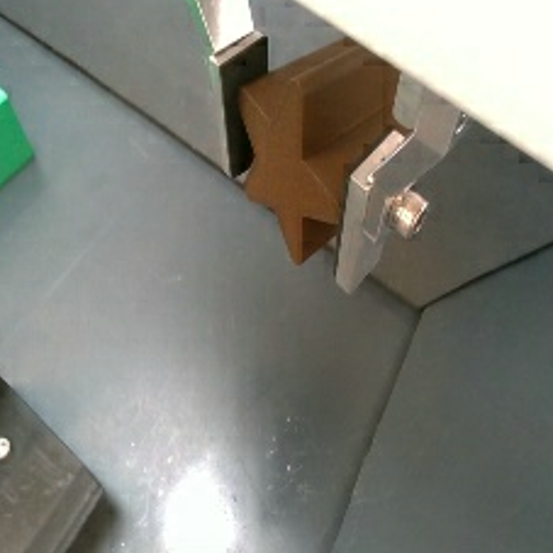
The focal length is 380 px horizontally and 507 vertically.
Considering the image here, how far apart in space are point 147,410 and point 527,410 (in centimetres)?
23.1

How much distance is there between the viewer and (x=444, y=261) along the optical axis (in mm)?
284

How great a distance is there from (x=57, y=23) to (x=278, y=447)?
16.03 inches

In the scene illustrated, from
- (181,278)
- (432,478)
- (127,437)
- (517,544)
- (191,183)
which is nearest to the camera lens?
(517,544)

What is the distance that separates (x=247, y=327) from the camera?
29.0 centimetres

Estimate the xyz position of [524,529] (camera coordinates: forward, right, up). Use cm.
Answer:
(17.1, 11.4, -8.7)

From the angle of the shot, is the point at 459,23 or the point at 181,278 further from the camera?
the point at 181,278

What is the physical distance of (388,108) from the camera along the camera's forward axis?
0.445 ft

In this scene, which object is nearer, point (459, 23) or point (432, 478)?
point (459, 23)

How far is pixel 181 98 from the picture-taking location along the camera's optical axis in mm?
358

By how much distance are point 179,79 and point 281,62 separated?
0.342ft

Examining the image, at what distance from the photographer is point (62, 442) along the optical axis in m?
0.241

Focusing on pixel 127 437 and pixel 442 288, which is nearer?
pixel 127 437

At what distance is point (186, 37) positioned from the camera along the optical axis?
349mm

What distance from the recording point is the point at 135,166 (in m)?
0.354

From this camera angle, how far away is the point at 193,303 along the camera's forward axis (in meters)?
0.296

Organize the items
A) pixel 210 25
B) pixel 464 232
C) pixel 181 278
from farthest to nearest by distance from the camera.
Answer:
1. pixel 181 278
2. pixel 464 232
3. pixel 210 25

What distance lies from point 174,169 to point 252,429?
7.80 inches

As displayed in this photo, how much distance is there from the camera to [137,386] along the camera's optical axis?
0.266 meters

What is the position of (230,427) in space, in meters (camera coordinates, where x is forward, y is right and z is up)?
(0.258, -0.031, -0.077)

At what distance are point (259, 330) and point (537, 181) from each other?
0.682 ft

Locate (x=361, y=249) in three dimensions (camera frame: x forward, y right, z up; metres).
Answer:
(0.112, 0.025, 0.006)

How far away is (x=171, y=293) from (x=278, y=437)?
0.118 metres
